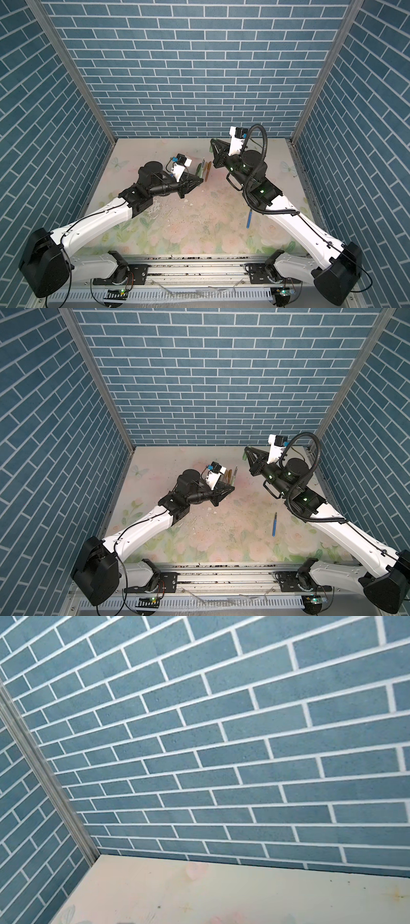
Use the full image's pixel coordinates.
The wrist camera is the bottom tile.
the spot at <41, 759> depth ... 778 millimetres
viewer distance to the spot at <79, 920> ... 701 millimetres
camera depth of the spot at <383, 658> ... 447 millimetres
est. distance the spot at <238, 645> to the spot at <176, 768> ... 250 millimetres
